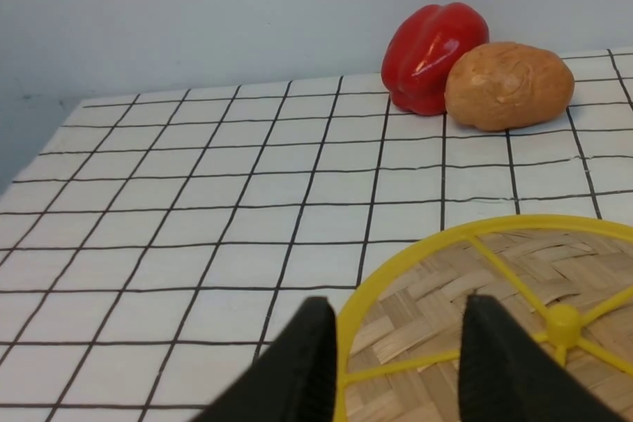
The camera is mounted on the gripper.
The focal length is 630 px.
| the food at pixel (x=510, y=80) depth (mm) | 416 |
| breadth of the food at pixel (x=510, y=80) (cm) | 5.8 |
